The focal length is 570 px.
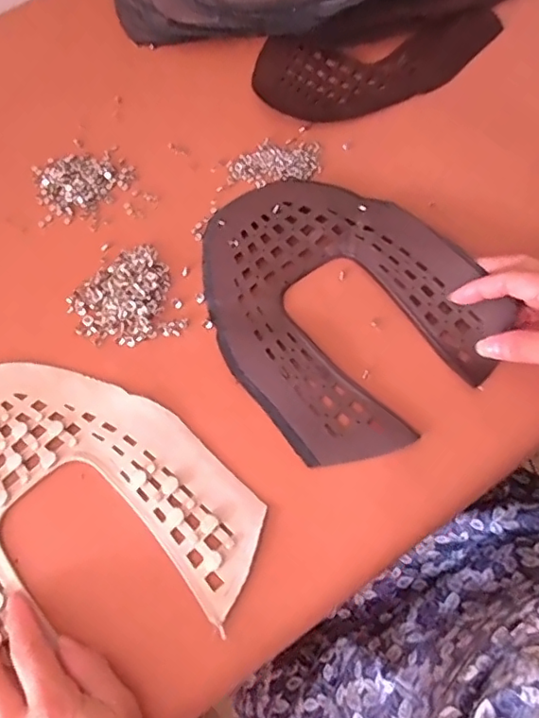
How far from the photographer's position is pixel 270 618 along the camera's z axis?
0.347 metres

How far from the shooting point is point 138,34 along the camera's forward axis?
582 mm

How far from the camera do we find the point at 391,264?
1.435 ft

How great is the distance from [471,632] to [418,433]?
0.438 ft

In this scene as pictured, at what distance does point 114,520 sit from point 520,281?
1.008 feet

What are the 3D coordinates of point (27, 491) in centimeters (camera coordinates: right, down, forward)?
(-16.3, 9.0, 38.7)

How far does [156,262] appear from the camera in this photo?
46.4 cm

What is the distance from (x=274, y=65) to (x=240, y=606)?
0.482 m

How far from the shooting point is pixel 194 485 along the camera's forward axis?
38.1cm

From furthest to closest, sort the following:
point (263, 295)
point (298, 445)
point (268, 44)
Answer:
point (268, 44) > point (263, 295) > point (298, 445)

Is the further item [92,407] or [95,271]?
[95,271]

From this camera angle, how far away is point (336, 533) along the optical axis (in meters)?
0.368

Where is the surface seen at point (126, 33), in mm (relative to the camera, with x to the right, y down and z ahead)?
(-147, -335, 591)

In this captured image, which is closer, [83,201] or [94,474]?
[94,474]

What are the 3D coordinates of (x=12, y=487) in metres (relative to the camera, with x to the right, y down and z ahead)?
(-0.175, 0.087, 0.390)

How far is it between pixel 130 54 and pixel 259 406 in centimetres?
40.3

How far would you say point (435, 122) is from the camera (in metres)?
0.505

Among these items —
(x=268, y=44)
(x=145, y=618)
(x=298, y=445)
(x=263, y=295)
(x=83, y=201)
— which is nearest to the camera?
(x=145, y=618)

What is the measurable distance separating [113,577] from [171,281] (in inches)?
8.82

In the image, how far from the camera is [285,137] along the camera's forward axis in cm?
51.9

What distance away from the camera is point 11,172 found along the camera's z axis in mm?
525

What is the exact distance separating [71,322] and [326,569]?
0.264 meters
